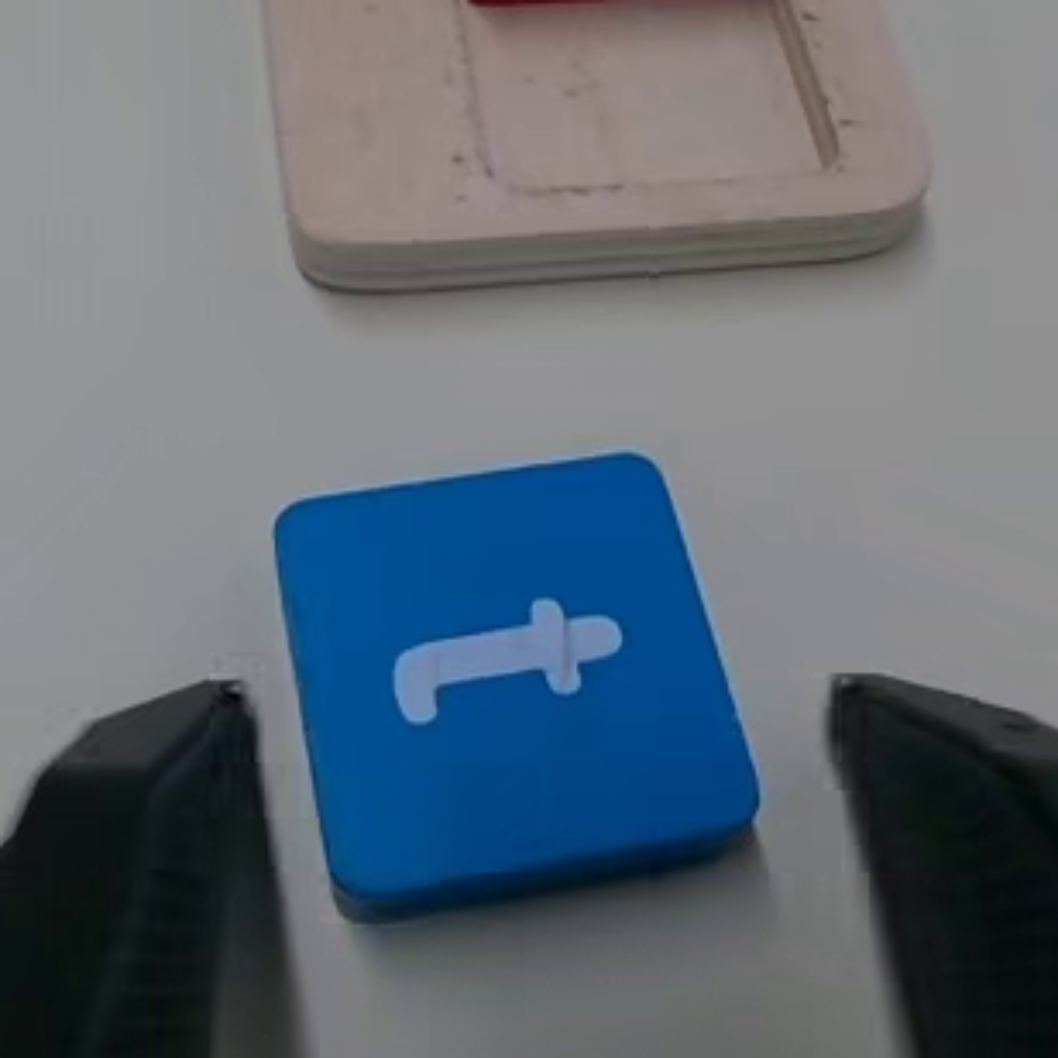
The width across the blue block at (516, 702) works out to 3.1 cm.
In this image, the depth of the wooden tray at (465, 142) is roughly 12.9 cm.
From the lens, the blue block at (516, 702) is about 9.9 cm away.
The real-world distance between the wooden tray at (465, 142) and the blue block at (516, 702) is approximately 6.0 cm.
